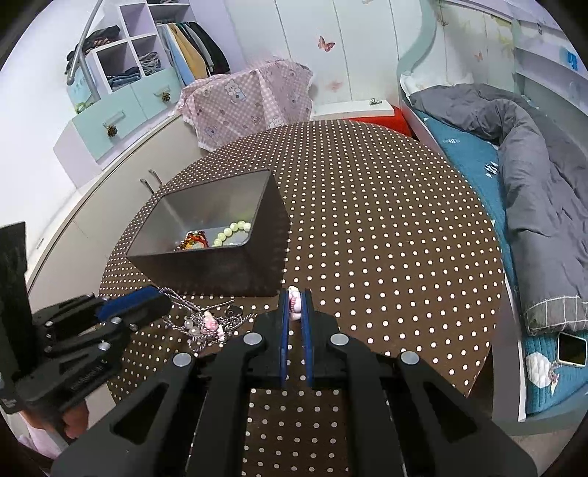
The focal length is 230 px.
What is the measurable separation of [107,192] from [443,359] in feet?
3.174

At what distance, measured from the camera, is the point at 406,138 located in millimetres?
306

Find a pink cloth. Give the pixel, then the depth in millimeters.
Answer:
(250, 98), 914 millimeters

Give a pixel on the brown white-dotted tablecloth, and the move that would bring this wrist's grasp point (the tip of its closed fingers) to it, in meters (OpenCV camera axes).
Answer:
(386,239), offset (0.085, -0.037, 0.066)

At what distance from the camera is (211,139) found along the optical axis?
1114 mm

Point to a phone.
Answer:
[571,350]

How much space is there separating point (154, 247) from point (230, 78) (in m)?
1.018

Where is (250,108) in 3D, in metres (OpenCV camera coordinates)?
(-0.205, -0.634, 0.950)

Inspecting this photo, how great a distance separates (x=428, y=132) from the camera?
0.896 metres

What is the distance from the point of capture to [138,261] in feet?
0.563

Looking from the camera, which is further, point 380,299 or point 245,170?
point 245,170

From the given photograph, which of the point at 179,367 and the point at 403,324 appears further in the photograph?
the point at 403,324

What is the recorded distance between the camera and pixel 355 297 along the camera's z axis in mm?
168

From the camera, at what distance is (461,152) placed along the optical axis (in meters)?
0.688

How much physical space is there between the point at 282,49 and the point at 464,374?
1.829 m

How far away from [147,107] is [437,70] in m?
1.864

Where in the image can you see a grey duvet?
(532, 183)

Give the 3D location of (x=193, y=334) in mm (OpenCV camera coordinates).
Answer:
(-87, 83, 173)

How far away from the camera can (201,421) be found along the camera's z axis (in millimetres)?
41

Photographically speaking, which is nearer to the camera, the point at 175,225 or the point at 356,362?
the point at 356,362

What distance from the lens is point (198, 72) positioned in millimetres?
997
